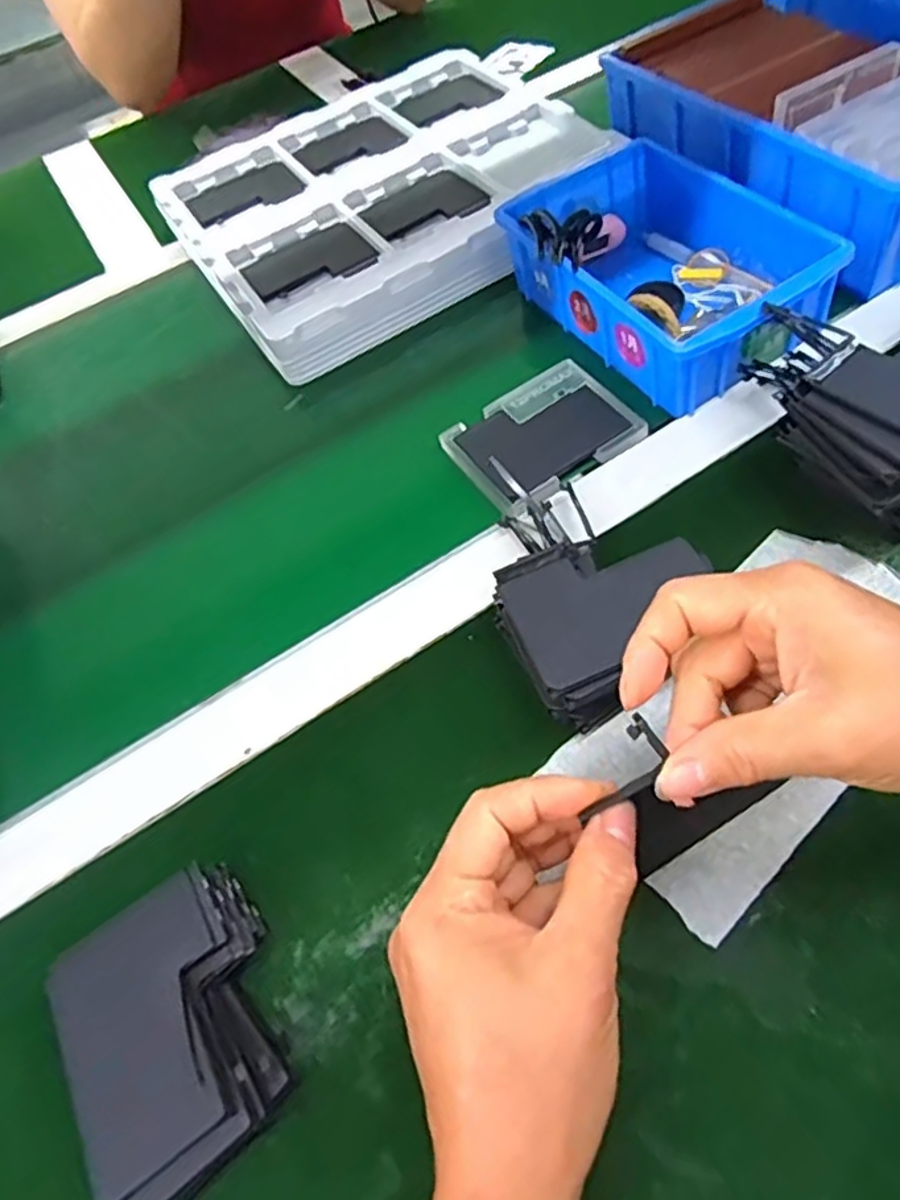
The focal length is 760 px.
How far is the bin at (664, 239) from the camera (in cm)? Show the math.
Endpoints: (513, 198), (739, 380)
True span: about 18.9 cm
Span in the image = sqrt((739 - 513)^2 + (380 - 198)^2) = 290 px
Depth = focal length * true span / span in the image = 760 * 18.9 / 290 = 49.5 cm
